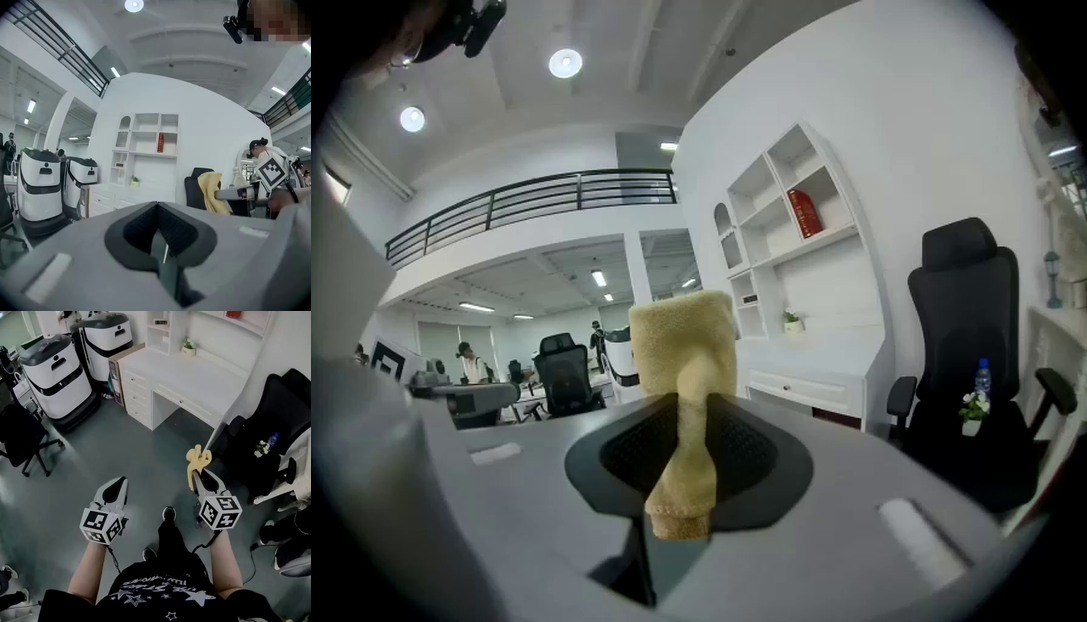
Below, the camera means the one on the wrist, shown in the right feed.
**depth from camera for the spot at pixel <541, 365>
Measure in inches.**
52.9 inches.

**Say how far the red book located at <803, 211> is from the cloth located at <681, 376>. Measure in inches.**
41.2 inches.

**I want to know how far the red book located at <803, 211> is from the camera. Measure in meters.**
0.813 meters.

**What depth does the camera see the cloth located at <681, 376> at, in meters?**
0.106 meters.

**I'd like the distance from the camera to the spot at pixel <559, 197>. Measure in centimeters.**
217.6 centimeters.

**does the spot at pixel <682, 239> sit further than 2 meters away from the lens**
Yes.

